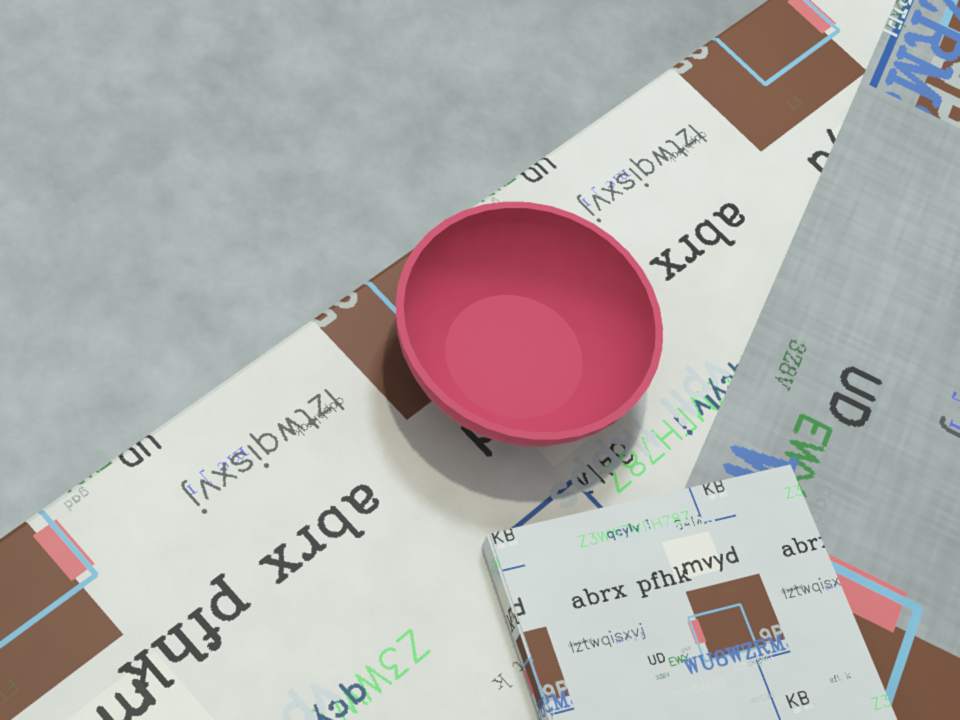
<question>Is the point at (261, 397) farther from the camera than the point at (165, 64)?</question>
<answer>No.</answer>
<question>Using depth, how far is the point at (475, 261) from the point at (718, 313), in cm?</question>
<answer>10.6</answer>
<question>Check which of the bowl at (528, 323) and the point at (96, 175) is farther from the camera.</question>
<answer>point at (96, 175)</answer>
<question>What's the depth to the point at (475, 261), in cm?</question>
<answer>73.2</answer>
<question>What is the distance between the camera and the point at (697, 8), in cm?</question>
<answer>200.9</answer>
